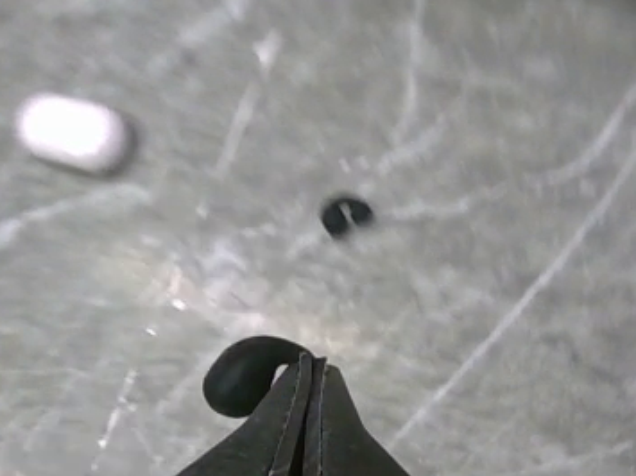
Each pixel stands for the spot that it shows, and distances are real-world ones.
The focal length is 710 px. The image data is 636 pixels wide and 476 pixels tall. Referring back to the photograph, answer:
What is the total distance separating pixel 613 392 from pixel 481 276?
3.45 inches

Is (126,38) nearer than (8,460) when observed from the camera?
No

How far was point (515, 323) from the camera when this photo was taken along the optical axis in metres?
0.36

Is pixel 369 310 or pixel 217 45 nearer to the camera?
pixel 369 310

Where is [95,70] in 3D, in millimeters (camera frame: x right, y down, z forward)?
(-139, -104, 455)

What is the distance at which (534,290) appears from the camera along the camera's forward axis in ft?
1.19

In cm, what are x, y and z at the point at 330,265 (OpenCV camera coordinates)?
(0.7, 1.6, 38.6)

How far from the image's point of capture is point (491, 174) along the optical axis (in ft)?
1.27

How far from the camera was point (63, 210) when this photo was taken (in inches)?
16.80

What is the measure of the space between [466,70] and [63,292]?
0.868 ft

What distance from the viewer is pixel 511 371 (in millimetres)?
351

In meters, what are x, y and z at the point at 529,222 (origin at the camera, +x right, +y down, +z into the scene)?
(0.113, -0.008, 0.374)

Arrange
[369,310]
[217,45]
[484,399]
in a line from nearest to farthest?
[484,399]
[369,310]
[217,45]

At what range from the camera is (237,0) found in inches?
17.81

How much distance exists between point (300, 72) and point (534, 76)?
135mm

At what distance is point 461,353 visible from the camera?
14.09 inches

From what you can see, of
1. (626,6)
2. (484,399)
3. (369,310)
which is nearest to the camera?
(484,399)

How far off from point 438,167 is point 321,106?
3.08 inches

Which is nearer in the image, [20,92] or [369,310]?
[369,310]

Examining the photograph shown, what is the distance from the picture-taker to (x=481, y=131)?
0.40m

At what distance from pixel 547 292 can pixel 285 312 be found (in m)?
0.14

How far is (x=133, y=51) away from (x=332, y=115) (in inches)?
5.42

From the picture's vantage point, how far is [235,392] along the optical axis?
0.14 meters
